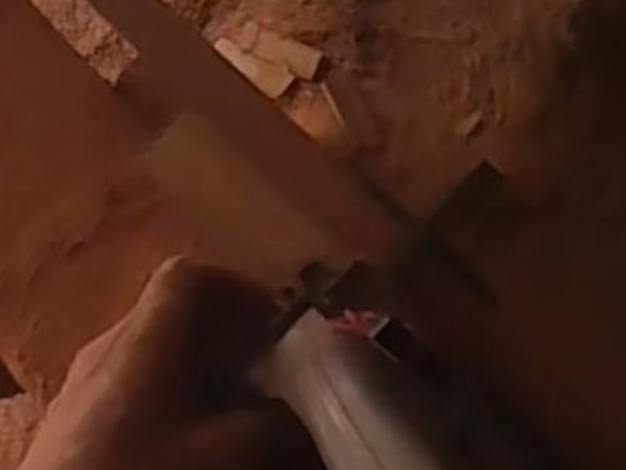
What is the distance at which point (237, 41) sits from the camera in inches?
46.43

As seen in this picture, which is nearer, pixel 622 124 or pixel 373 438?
pixel 373 438

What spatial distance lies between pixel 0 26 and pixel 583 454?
0.723 meters

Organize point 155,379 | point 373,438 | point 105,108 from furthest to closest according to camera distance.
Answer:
point 105,108 → point 155,379 → point 373,438

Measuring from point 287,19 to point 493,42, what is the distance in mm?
241

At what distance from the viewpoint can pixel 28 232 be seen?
555mm

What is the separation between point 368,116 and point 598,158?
0.253 m

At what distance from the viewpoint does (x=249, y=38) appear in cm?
114.9

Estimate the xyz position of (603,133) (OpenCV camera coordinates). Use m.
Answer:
(0.303, -0.105, 1.017)

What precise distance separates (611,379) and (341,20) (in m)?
0.490

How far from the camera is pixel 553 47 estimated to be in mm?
969

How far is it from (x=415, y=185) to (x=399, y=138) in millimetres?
56

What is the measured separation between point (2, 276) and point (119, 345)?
0.244 meters

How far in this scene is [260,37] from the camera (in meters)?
1.136

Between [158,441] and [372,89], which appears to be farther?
[372,89]

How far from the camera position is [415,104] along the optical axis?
1092 millimetres

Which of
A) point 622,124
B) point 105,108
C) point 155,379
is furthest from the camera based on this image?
point 622,124

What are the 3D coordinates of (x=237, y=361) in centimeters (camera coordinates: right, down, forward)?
(-2.9, 4.8, 36.9)

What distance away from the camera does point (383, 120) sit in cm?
109.8

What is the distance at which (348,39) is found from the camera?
3.614 feet

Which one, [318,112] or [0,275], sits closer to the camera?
[0,275]

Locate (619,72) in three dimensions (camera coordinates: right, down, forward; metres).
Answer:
(0.317, -0.168, 1.006)

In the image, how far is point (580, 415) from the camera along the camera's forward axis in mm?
1020
